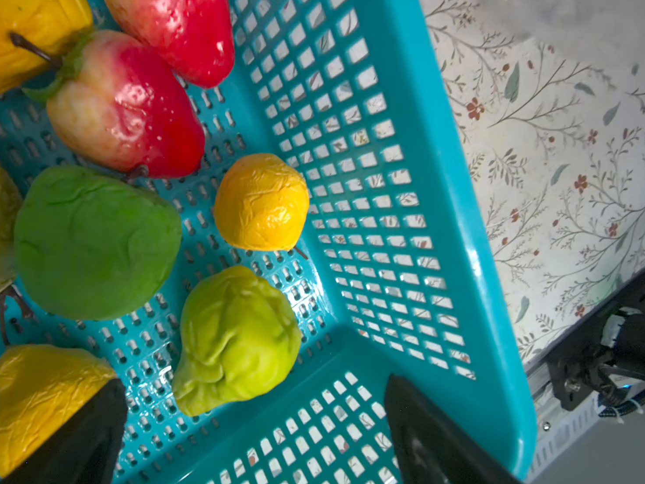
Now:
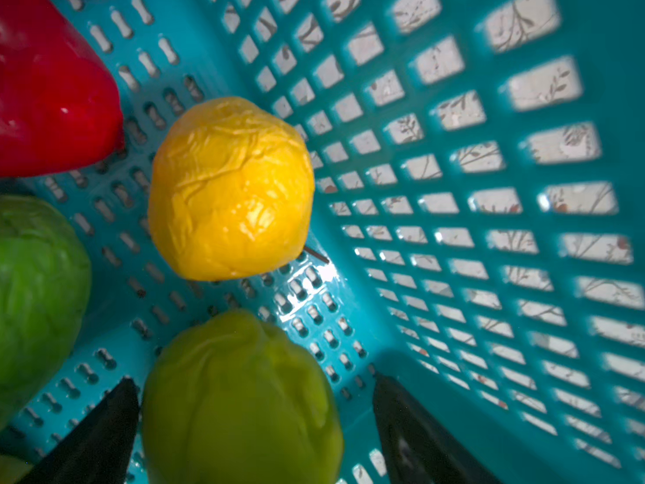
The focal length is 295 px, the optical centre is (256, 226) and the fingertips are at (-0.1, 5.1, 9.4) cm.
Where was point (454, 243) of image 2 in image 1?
[376, 244]
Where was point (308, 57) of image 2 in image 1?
[312, 141]
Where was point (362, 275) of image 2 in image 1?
[327, 268]
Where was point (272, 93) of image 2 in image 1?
[288, 153]
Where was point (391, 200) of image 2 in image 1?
[346, 220]
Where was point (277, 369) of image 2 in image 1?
[266, 298]
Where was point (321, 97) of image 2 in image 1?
[316, 161]
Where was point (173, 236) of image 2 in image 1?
[241, 219]
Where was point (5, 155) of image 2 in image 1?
[157, 166]
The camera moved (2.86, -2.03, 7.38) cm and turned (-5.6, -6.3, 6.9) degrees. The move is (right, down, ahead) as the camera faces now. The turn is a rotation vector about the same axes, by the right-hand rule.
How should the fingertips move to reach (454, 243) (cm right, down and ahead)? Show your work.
Match in image 1: (376, 244)
Lens distortion: small
Corrected for the turn = (376, 244) rotated by (5.6, 6.3, -6.9) degrees = (415, 198)
Parallax in y = 198 − 243 = -45 px
Pixels from centre = 198 − 226 = -28 px
Depth = (focal length × move down − pixels from centre × move ahead) ÷ parallax = (295 × (-2.03) − (-28) × 7.38) ÷ (-45) = (-598.85 − (-206.64)) ÷ (-45) = -392.21 ÷ (-45) = 8.7 cm
Right of the camera = (x − centre x) × depth ÷ focal length = (454 − 256) × 8.7 ÷ 295 = 5.8 cm
Down from the camera = (y − centre y) × depth ÷ focal length = (243 − 226) × 8.7 ÷ 295 = 0.5 cm
From the fingertips = (right, down, depth) − fingertips = (5.8, 0.5, 8.7) − (-0.1, 5.1, 9.4) = (5.9, -4.6, -0.7) cm
Between the fingers? no
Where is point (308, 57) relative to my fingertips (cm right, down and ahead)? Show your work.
Match in image 1: (312, 141)
Lens distortion: small
Corrected for the turn = (312, 141) rotated by (5.6, 6.3, -6.9) degrees = (336, 97)
Parallax in y = 97 − 57 = 40 px
Pixels from centre = 97 − 226 = -129 px
Depth = (focal length × move down − pixels from centre × move ahead) ÷ parallax = (295 × (-2.03) − (-129) × 7.38) ÷ 40 = (-598.85 − (-952.02)) ÷ 40 = 353.17 ÷ 40 = 8.8 cm
Right of the camera ≈ 1.6 cm
Down from the camera ≈ -4.7 cm
From the fingertips = (right, down, depth) − fingertips = (1.6, -4.7, 8.8) − (-0.1, 5.1, 9.4) = (1.7, -9.8, -0.6) cm
Between the fingers? no
